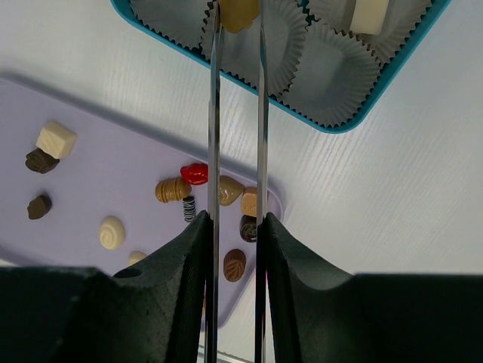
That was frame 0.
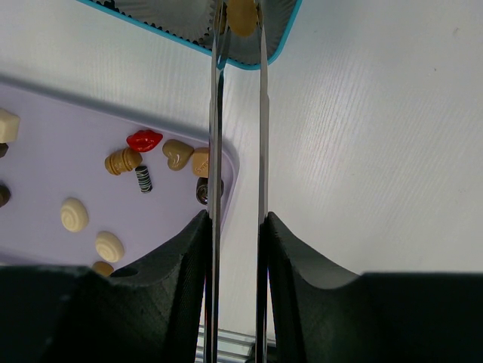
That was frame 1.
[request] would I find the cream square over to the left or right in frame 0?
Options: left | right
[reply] left
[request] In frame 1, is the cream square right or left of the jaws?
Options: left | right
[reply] left
